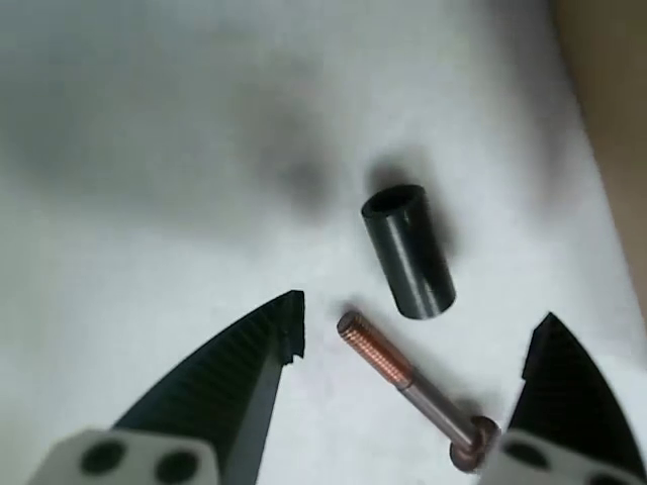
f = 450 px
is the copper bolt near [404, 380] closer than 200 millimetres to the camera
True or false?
true

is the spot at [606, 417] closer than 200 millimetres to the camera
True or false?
true

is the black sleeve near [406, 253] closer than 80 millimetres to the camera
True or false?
false

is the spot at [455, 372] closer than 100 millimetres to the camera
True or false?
false

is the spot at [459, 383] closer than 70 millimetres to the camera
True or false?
false

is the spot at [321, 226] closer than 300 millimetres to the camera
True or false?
true

